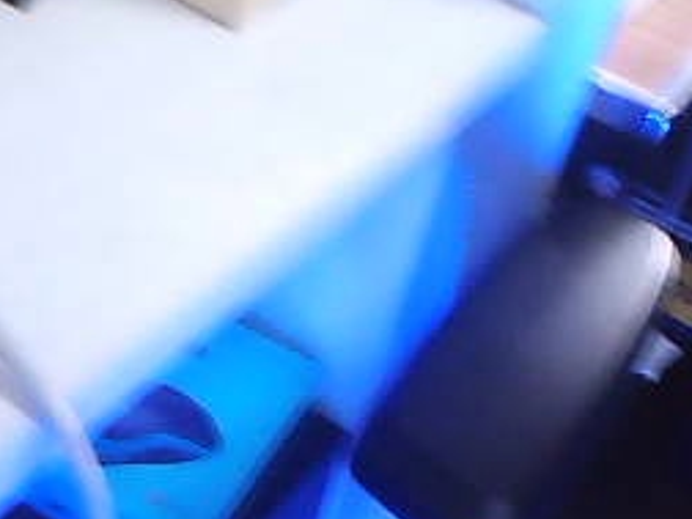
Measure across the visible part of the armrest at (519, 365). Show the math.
Real size ≈ 7.5 cm
Edge pixels: (457, 313), (600, 432)
Size in the image = √((600 − 457)² + (432 − 313)²) = 186 px
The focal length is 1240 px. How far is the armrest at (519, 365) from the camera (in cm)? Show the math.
Distance from the camera = focal length × real size / size in the image = 1240 × 7.5 / 186 = 50.0 cm
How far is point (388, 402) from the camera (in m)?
0.485
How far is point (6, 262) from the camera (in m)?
0.378
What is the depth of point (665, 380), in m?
0.760
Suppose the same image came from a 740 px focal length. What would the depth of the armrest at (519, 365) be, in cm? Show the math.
Distance from the camera = focal length × real size / size in the image = 740 × 7.5 / 186 = 29.8 cm
